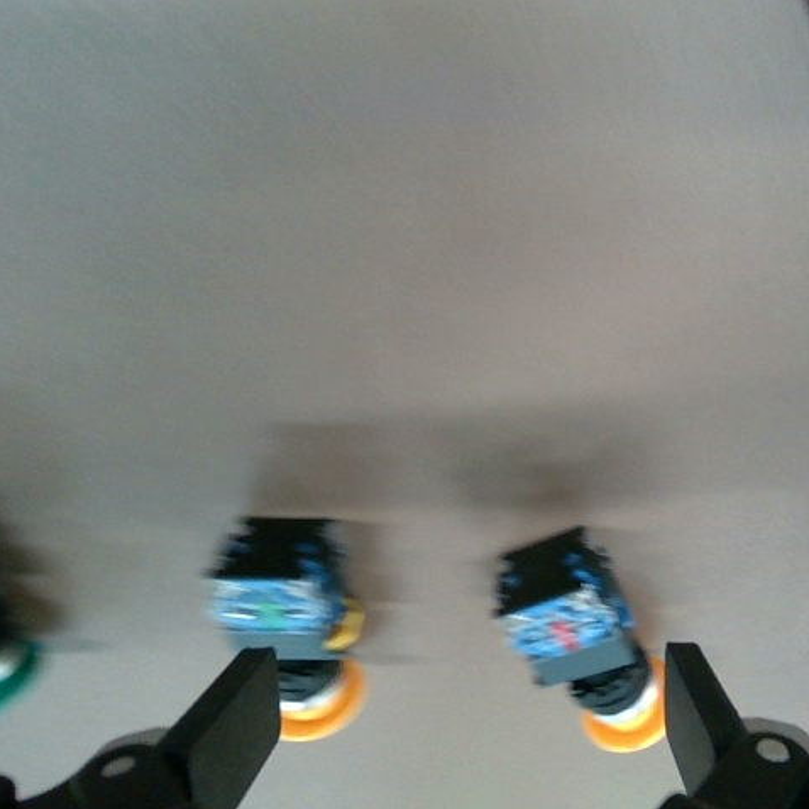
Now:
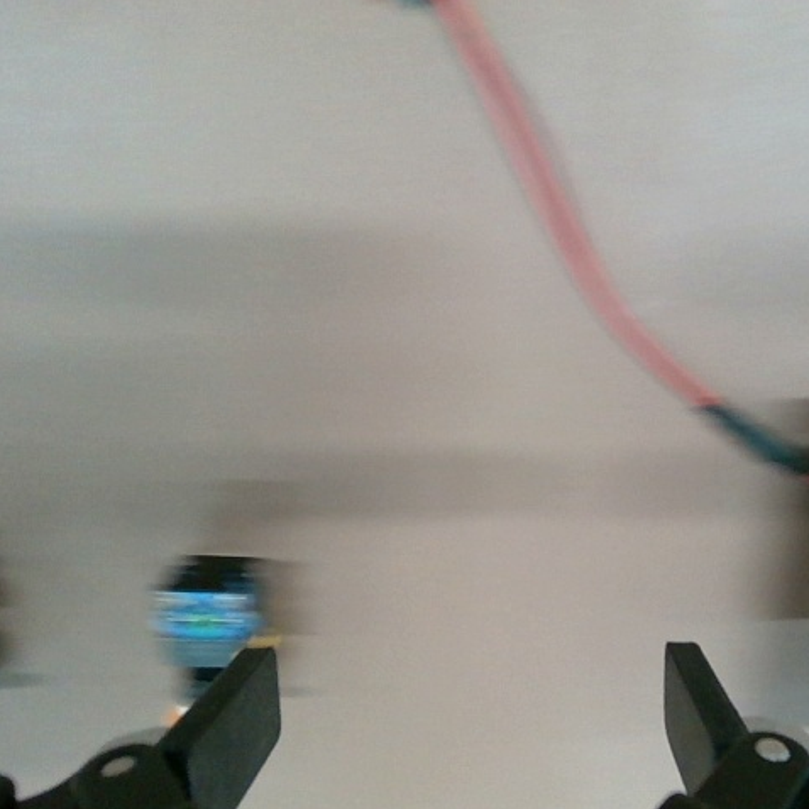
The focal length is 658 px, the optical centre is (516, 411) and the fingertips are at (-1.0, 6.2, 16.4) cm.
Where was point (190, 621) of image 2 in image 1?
[248, 610]
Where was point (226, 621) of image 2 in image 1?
[293, 609]
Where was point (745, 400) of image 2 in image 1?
out of view
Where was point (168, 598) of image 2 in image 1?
[215, 587]
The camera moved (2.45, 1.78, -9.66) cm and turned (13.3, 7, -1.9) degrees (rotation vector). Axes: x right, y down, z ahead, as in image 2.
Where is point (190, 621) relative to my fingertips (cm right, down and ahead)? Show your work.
Same point in image 1: (248, 610)
Lens distortion: small
Without the rotation = (248, 610) rotated by (-13.3, -7, 1.9) degrees = (102, 801)
Shift in y = 801 - 621 = 180 px
Pixels from centre = 801 - 411 = 390 px
Depth = (focal length * move down - pixels from centre * move ahead) / shift = (658 * 1.78 - 390 * (-9.66)) / 180 = (1171.24 - (-3767.4)) / 180 = 4938.64 / 180 = 27.4 cm
Right of the camera = (x - centre x) * depth / focal length = (190 - 516) * 27.4 / 658 = -13.6 cm
Down from the camera = (y - centre y) * depth / focal length = (621 - 411) * 27.4 / 658 = 8.7 cm
Offset = (right, down, depth) - fingertips = (-13.6, 8.7, 27.4) - (-1.0, 6.2, 16.4) = (-12.6, 2.5, 11.0) cm
Would closing now pinch that exact spot? no
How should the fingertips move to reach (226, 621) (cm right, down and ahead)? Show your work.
Same point in image 1: (293, 609)
Lens distortion: small
Without the rotation = (293, 609) rotated by (-13.3, -7, 1.9) degrees = (158, 798)
Shift in y = 798 - 621 = 177 px
Pixels from centre = 798 - 411 = 387 px
Depth = (focal length * move down - pixels from centre * move ahead) / shift = (658 * 1.78 - 387 * (-9.66)) / 177 = (1171.24 - (-3738.42)) / 177 = 4909.66 / 177 = 27.7 cm
Right of the camera = (x - centre x) * depth / focal length = (226 - 516) * 27.7 / 658 = -12.2 cm
Down from the camera = (y - centre y) * depth / focal length = (621 - 411) * 27.7 / 658 = 8.8 cm
Offset = (right, down, depth) - fingertips = (-12.2, 8.8, 27.7) - (-1.0, 6.2, 16.4) = (-11.2, 2.6, 11.3) cm
Would closing now pinch that exact spot? no
